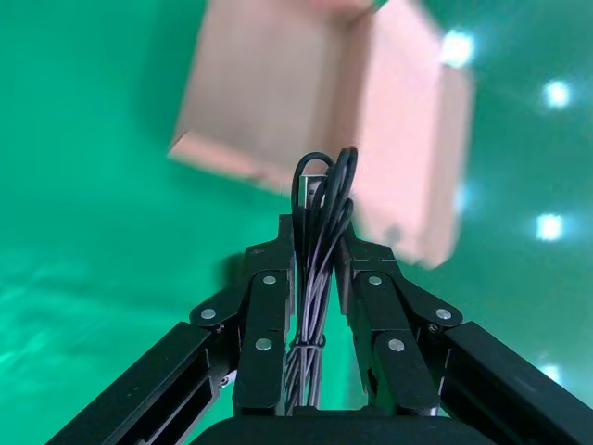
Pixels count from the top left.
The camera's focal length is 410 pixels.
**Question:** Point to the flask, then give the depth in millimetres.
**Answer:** no flask in view

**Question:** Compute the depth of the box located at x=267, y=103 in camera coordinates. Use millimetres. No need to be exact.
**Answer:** 442

